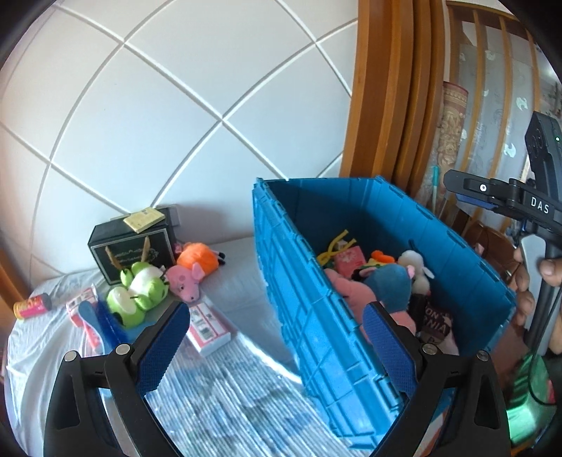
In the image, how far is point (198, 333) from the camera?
17.58 inches

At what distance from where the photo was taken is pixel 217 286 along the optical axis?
62.7cm

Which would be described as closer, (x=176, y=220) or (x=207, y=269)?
(x=207, y=269)

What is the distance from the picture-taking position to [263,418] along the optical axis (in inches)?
13.46

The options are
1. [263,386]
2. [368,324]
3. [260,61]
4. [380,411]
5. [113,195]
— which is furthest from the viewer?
[113,195]

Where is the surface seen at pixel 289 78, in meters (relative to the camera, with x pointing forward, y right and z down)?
(0.553, 0.041, -0.516)

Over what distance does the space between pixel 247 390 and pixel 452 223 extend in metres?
1.61

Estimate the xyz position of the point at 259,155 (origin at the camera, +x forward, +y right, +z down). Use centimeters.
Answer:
(68.5, -6.1, -28.0)

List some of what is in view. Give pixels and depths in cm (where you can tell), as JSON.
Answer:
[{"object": "black box", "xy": [132, 248], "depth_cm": 53.9}, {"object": "orange plush", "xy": [197, 256], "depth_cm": 61.3}, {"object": "bed", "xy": [242, 274], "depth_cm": 67.7}, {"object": "small red can", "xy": [32, 307]}, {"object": "green plush", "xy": [137, 294], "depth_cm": 46.5}, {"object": "red-and-white carton", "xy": [209, 325], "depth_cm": 46.6}]

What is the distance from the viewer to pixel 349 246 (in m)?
0.69

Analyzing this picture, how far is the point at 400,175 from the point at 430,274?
534 millimetres

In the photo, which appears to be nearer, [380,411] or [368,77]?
[380,411]

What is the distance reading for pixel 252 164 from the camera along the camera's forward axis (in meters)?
0.69

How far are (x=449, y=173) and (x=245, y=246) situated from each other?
71.4 cm

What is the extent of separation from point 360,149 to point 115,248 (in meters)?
0.86

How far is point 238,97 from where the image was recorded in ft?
1.77

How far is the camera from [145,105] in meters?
0.44

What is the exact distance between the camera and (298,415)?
35.0 centimetres
